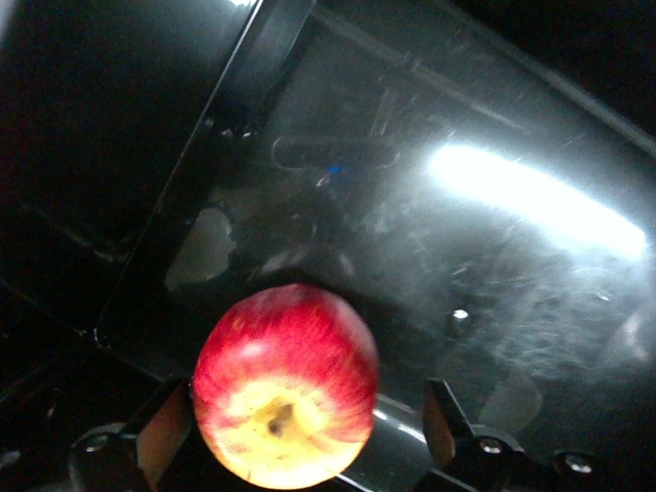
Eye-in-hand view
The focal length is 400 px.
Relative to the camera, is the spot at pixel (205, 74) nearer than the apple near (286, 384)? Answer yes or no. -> no
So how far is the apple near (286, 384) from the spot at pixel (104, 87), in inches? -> 4.1 in or so.
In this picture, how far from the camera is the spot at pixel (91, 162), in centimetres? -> About 12.8 cm from the camera.
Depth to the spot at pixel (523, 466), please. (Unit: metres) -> About 0.102 m from the camera.
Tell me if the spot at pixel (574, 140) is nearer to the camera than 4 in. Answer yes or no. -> no
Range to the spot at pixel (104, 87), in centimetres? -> It's about 11.2 cm away.
